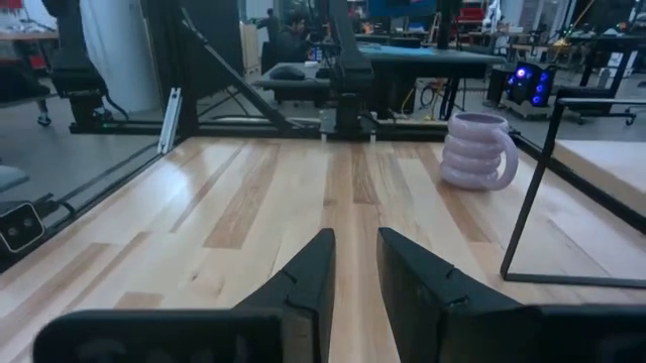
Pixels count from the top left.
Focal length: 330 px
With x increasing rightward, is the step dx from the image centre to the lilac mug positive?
yes
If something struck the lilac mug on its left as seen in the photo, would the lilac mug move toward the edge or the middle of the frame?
the edge
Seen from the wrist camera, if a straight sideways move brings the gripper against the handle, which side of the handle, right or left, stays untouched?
right
